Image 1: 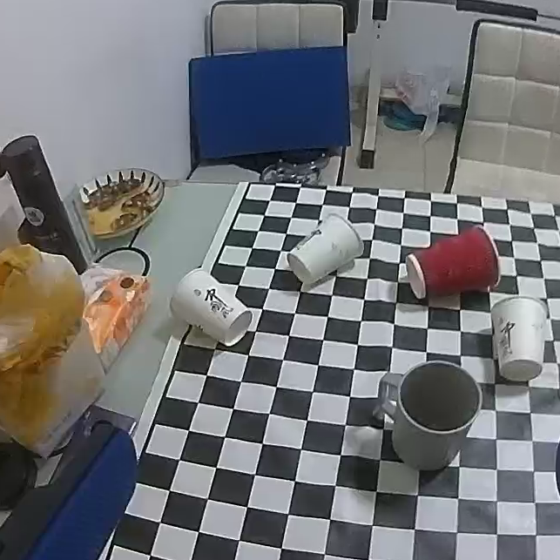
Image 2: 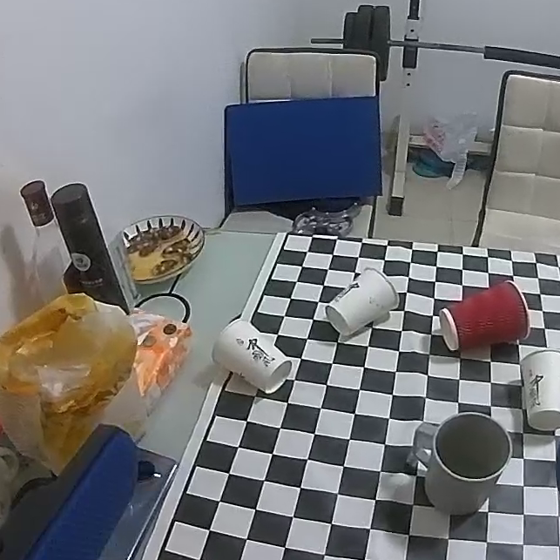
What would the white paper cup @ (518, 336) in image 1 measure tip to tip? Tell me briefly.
It measures roughly 108 millimeters.
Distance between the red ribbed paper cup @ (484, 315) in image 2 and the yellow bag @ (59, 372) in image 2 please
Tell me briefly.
Best guess: 535 millimeters.
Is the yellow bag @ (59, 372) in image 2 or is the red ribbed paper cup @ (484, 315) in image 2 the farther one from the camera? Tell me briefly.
It's the red ribbed paper cup.
